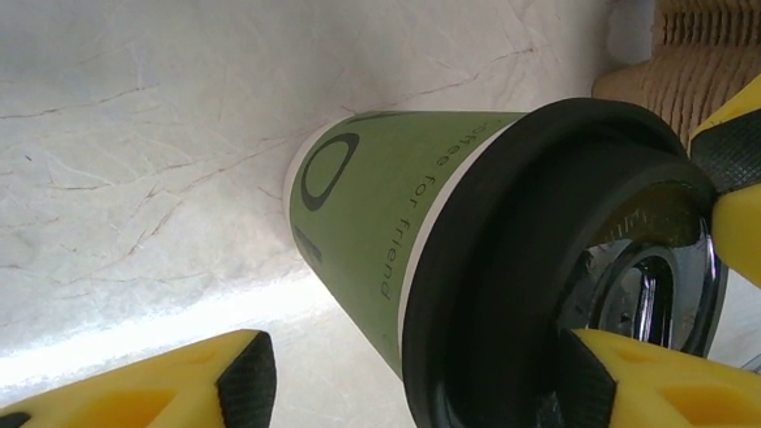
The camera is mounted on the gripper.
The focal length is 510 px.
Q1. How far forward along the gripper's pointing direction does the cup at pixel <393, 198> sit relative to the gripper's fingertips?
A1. 0.033 m

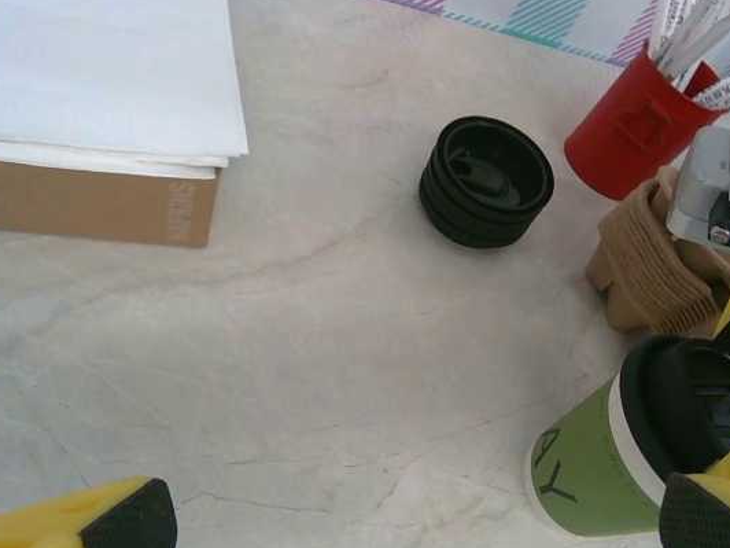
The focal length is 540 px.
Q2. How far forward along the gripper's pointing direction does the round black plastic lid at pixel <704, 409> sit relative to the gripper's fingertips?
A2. 0.117 m

